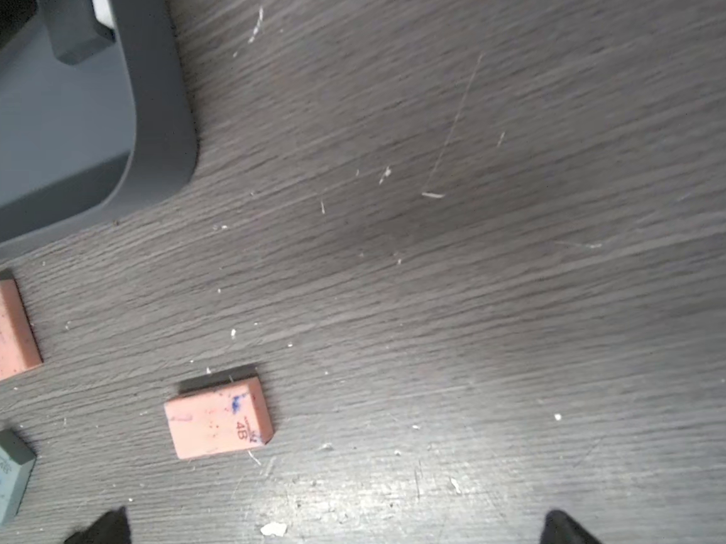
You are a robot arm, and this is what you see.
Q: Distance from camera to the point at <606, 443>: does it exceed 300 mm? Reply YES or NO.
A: NO
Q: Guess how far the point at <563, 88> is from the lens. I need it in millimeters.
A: 134 mm
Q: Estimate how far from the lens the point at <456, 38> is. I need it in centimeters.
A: 14.3 cm
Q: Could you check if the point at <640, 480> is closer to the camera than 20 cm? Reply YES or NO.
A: YES
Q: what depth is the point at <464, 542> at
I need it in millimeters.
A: 155 mm
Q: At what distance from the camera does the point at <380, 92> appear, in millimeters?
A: 151 mm
